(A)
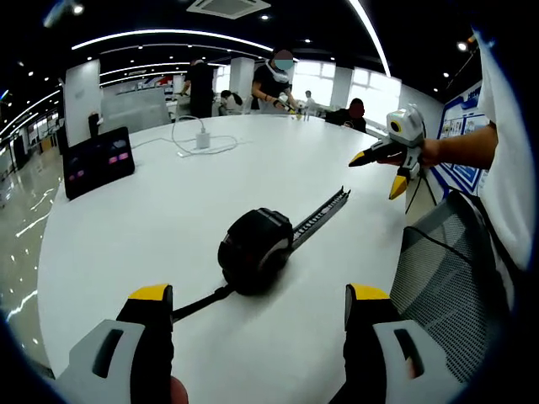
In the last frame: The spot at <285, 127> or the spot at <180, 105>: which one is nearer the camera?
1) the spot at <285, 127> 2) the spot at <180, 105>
1
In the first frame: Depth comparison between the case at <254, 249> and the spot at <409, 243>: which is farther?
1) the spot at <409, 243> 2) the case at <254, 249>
1
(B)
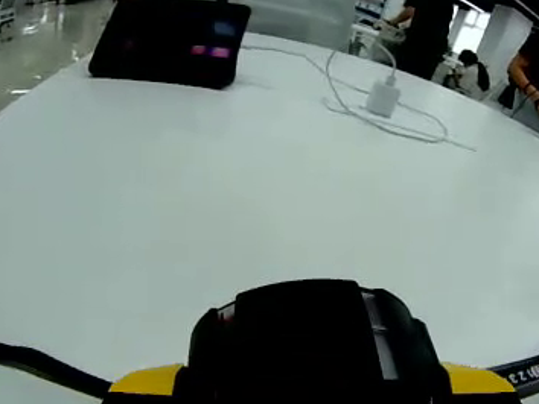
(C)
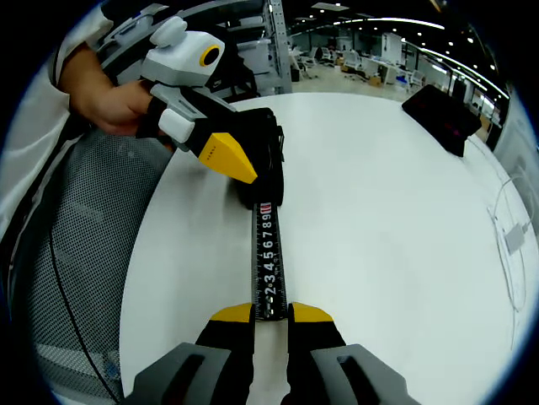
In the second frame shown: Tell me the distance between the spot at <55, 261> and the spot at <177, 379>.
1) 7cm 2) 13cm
2
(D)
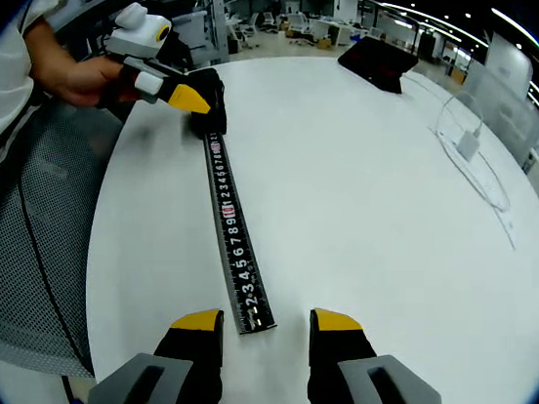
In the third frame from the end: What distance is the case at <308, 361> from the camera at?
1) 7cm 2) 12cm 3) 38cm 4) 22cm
1
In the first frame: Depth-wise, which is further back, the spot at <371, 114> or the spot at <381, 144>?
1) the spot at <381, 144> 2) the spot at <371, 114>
2
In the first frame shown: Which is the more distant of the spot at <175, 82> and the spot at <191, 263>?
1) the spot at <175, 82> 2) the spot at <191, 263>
1
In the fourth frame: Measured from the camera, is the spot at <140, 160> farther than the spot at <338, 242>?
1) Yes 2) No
1
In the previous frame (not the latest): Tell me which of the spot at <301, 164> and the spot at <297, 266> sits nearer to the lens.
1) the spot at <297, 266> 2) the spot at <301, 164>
1
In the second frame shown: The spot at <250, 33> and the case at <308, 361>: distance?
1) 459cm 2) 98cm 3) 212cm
2
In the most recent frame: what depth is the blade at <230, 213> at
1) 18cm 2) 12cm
1
